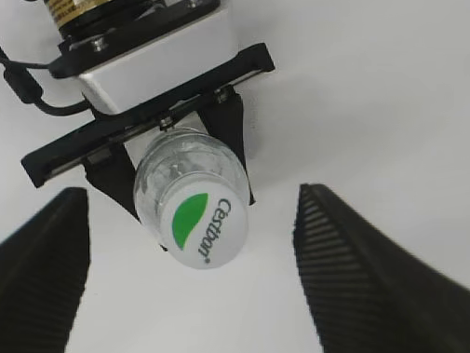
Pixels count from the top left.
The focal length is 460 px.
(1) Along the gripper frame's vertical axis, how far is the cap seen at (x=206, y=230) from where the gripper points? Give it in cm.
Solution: down 2.3 centimeters
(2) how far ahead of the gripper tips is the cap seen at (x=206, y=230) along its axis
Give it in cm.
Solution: ~2.5 centimeters
